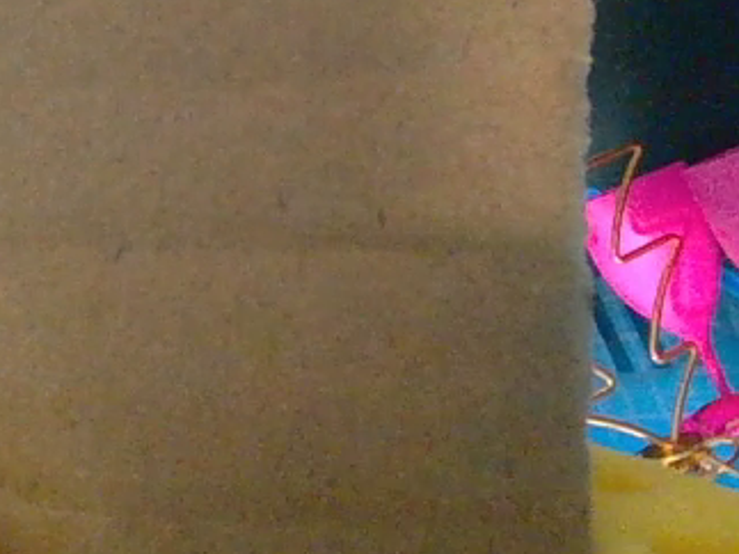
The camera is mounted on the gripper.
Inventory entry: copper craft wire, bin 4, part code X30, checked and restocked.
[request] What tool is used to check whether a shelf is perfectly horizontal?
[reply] A spirit level
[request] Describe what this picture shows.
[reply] A brown cardboard-like surface fills most of the view, with a bent copper-coloured wire, bright pink material, and blue and yellow surfaces visible along the right side.
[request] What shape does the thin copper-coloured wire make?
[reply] A zigzag
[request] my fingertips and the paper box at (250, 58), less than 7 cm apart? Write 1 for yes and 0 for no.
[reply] 1
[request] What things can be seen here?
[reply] A brown cardboard-like sheet, a bent metal wire, pink pieces, a blue patterned surface and something yellow.
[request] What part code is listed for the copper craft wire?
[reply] X30
